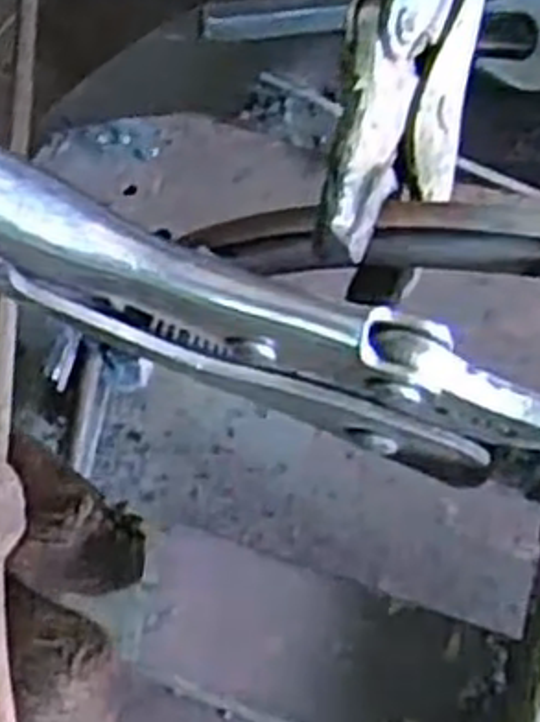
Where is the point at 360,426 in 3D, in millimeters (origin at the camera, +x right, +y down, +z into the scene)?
(16, 11, 220)

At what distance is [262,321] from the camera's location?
0.643 ft

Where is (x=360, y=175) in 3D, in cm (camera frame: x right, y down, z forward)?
(1.8, -3.7, 23.8)

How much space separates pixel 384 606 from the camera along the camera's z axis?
0.222 metres

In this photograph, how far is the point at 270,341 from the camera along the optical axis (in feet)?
0.655

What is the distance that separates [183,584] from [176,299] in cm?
5.7

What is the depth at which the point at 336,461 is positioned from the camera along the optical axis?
347 mm

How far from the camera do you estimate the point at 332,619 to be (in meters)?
0.222

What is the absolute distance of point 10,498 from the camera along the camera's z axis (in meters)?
0.236

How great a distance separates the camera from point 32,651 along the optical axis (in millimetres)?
234

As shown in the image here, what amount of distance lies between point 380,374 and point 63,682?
8.9 centimetres

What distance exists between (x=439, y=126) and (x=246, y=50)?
187mm

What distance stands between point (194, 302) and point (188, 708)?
0.488ft

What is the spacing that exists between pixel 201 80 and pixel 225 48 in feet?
0.053

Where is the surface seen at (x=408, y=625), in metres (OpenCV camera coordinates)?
(0.024, 0.046, 0.221)

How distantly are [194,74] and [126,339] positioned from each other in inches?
10.21

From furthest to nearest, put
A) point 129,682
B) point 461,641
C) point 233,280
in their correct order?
point 129,682 → point 461,641 → point 233,280

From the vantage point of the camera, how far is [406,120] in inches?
10.18

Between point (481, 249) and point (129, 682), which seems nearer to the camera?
point (481, 249)

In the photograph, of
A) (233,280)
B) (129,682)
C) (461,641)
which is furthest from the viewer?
(129,682)

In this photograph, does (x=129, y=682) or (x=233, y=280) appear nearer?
(x=233, y=280)

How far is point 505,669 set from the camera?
218mm
